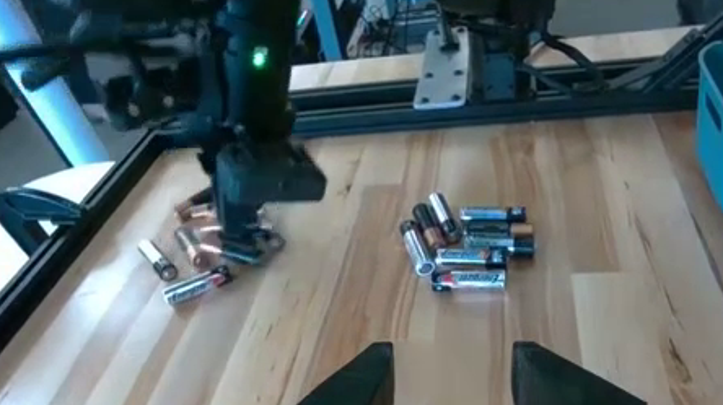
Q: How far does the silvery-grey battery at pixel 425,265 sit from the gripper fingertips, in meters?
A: 0.259
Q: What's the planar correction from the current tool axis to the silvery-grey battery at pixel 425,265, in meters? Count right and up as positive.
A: (-0.002, -0.063)
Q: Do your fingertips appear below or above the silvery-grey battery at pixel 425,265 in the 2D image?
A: below
